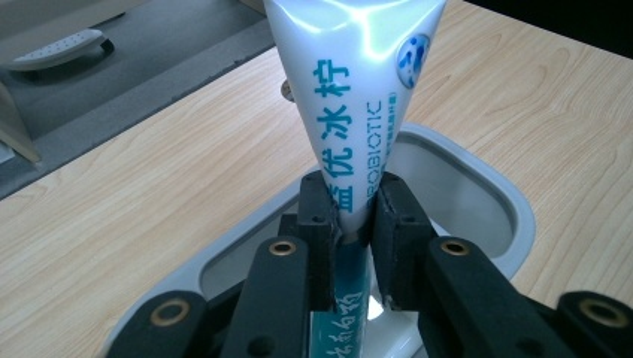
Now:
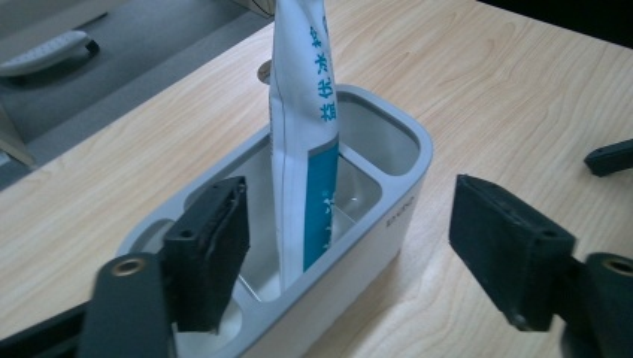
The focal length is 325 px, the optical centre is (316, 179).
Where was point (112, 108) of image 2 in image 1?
[122, 108]
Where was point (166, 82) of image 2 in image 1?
[178, 86]
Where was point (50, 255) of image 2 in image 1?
[35, 288]
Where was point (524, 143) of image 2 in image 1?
[591, 190]
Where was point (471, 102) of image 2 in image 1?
[524, 136]
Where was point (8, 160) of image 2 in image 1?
[13, 156]
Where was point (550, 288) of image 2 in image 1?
on the gripper
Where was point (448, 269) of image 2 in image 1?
hidden
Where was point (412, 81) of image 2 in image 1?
[456, 108]
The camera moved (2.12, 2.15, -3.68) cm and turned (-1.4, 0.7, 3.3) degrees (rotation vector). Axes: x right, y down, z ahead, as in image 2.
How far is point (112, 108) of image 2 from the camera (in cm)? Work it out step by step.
In image 1: (122, 108)
Lens distortion: small
Corrected for the turn = (122, 108) rotated by (1.4, -0.7, -3.3) degrees = (111, 111)
Disparity in y = 111 − 108 = 3 px, too small to triangulate
Depth ≈ 131.4 cm
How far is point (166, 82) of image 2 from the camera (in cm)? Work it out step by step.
In image 1: (178, 86)
Lens distortion: small
Corrected for the turn = (178, 86) rotated by (1.4, -0.7, -3.3) degrees = (167, 85)
Disparity in y = 85 − 82 = 3 px, too small to triangulate
Depth ≈ 136.0 cm
